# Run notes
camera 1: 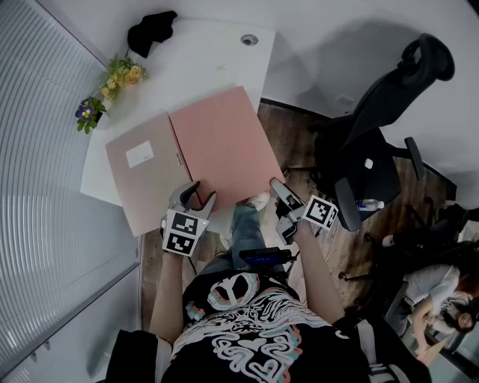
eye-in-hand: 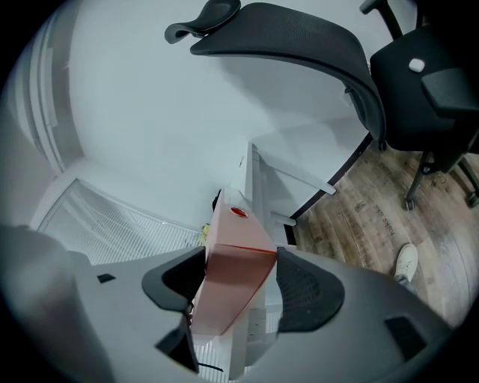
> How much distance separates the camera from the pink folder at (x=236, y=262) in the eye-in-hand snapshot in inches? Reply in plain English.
Looks like 4 inches.
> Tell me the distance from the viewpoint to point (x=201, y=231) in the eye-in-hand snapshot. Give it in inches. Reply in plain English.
31 inches from the camera.
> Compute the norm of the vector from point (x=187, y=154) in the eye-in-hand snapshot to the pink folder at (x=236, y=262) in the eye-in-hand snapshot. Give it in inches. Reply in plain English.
That's roughly 30 inches.
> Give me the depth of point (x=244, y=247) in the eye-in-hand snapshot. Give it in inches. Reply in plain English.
Depth: 4 inches.
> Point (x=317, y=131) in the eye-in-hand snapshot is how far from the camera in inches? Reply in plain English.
20 inches, roughly.
